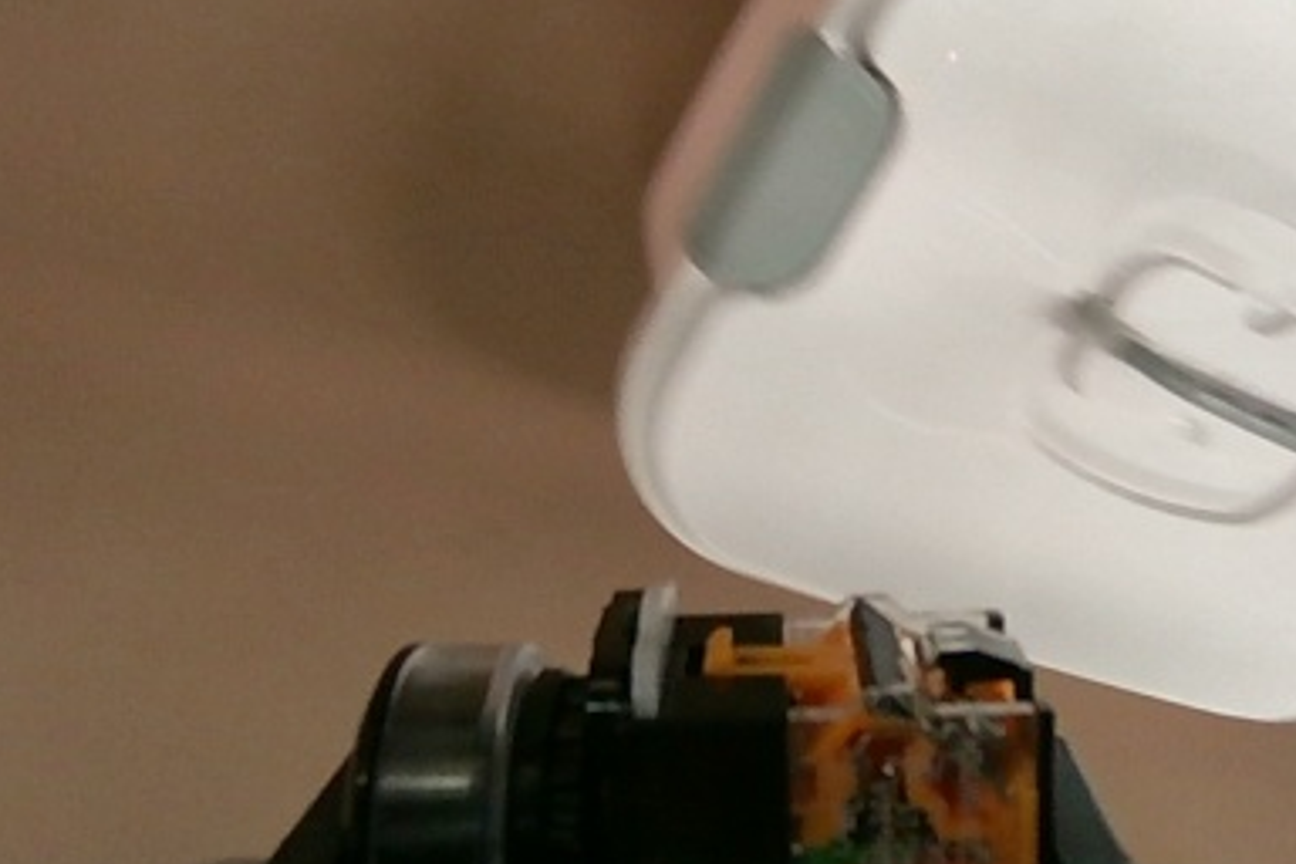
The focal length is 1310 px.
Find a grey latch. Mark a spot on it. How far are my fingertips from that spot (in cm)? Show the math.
Where the fingertips would meet: at (718, 826), depth ≈ 16.4 cm
Grey latch: at (815, 133), depth ≈ 31.7 cm
Ahead = object depth - fingertip depth = 31.7 - 16.4 = 15.3 cm
Right of the fingertips ≈ 1.4 cm
Down from the fingertips ≈ -11.0 cm
Total distance = √(ahead² + right² + down²) = √(15.3² + 1.4² + (-11.0)²) = 18.9 cm
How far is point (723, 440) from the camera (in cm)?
35.7
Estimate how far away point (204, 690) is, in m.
0.542
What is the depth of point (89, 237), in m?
0.442
